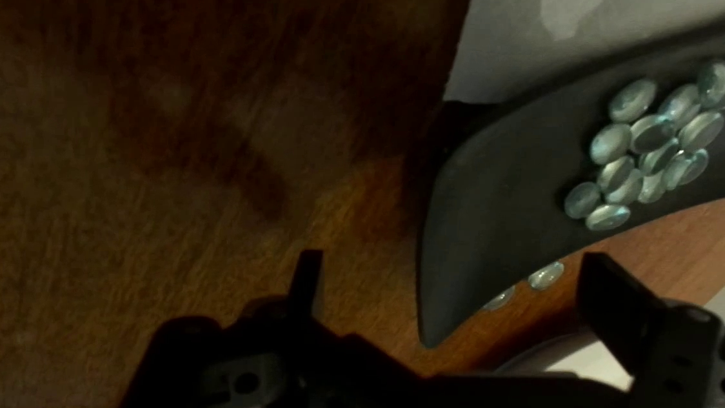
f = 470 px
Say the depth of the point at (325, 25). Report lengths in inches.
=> 5.0in
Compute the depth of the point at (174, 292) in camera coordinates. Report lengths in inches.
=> 6.4in
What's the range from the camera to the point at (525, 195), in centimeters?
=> 19.0cm
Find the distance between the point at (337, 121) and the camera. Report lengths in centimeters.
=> 14.8cm
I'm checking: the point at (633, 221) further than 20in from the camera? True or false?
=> false
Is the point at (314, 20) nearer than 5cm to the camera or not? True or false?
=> false
